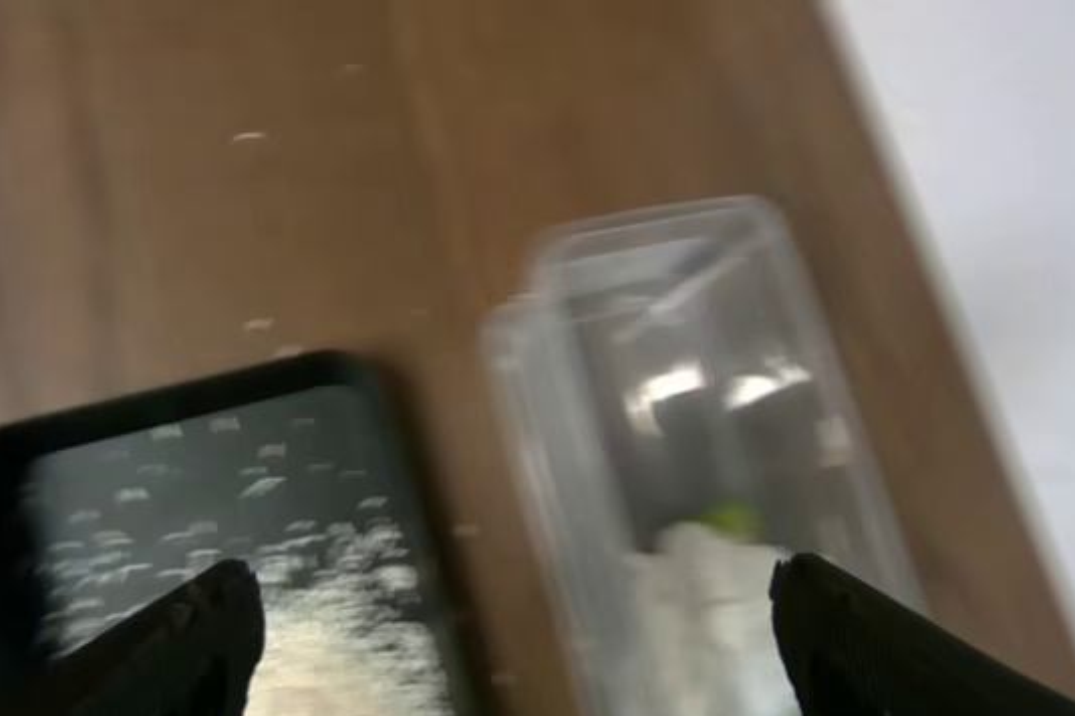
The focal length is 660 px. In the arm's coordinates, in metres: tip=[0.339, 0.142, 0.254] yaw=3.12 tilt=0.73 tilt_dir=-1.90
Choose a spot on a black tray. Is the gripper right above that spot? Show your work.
Black tray: pixel (129, 489)
Going straight down, the gripper lands at: (375, 537)
Gap right in the image ~ -0.121 m
Gap up in the image ~ 0.022 m
Image right, in the arm's axes = (cos(yaw), sin(yaw)) = (cos(3.12), sin(3.12)) = (-1.000, 0.022)
Image up, in the arm's axes = (-sin(yaw), cos(yaw)) = (-0.022, -1.000)
Move = gap right * image right + gap up * image up = -0.121 * (-1.000, 0.022) + 0.022 * (-0.022, -1.000) = (0.121, -0.025) m
Goal = tip + move = (0.339, 0.142) + (0.121, -0.025) = (0.460, 0.117) m
Distance to move = sqrt(0.121**2 + (-0.025)**2) = 0.124 m
Lined up (within 0.02 m)? 0.124 >= 0.02, so no
